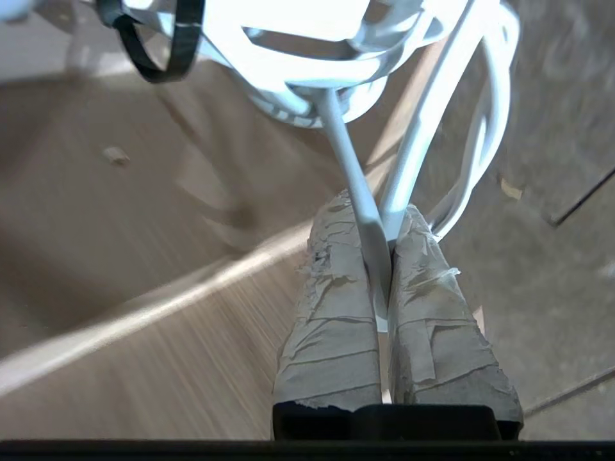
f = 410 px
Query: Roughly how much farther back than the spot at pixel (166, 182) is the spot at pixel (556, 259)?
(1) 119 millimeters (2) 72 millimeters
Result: (2)
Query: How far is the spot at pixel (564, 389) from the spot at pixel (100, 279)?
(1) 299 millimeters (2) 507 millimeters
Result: (1)
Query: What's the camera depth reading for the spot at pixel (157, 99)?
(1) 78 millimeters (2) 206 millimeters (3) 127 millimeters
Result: (2)
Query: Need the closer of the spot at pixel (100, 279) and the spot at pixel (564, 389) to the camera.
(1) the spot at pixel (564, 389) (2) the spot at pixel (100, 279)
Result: (2)
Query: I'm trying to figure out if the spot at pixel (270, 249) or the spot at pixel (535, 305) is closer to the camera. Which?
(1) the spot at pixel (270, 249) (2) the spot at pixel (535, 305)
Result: (1)
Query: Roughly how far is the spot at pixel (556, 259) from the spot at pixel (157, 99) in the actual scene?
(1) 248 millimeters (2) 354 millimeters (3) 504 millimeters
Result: (1)
